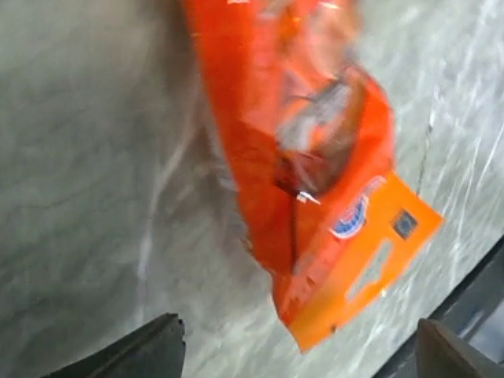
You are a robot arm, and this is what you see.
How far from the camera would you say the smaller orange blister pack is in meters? 0.135 metres
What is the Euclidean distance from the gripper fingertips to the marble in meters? 0.068 metres
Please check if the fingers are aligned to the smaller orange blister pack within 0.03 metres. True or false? false
